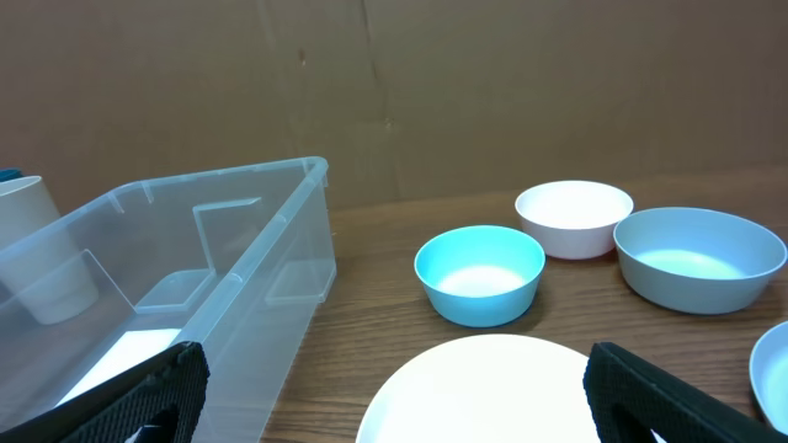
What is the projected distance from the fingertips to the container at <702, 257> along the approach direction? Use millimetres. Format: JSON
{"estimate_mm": 266}
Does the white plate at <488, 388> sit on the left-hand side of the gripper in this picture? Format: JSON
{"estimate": false}
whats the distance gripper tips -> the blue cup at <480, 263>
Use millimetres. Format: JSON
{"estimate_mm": 346}
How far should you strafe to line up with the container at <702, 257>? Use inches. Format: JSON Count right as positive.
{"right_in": 11.9}
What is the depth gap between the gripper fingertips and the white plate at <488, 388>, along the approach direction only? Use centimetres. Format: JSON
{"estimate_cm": 14.0}
